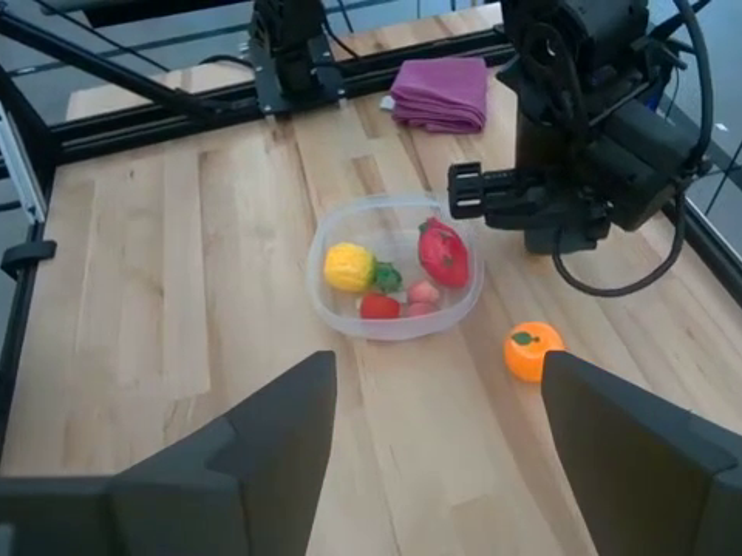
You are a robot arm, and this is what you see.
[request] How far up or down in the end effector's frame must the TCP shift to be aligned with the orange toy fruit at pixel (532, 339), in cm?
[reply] It's 14.9 cm down.
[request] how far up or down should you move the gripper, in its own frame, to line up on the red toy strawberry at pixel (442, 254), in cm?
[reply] The gripper should go 9.7 cm down.
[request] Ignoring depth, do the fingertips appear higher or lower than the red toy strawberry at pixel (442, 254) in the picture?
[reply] In the picture, the fingertips appear lower than the red toy strawberry at pixel (442, 254).
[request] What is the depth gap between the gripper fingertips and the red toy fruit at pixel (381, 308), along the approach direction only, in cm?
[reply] Close to 36.2 cm.
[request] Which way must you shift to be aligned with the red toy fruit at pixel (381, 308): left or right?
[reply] My answer: left.
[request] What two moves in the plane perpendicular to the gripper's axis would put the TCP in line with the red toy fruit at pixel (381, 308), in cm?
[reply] You'd move 3.0 cm left and 14.5 cm down.
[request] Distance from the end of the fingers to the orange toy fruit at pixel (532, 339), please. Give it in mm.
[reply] I estimate 354 mm.
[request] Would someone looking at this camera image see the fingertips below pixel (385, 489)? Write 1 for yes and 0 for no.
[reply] 0.
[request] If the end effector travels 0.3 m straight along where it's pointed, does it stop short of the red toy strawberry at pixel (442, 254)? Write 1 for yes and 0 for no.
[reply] 1
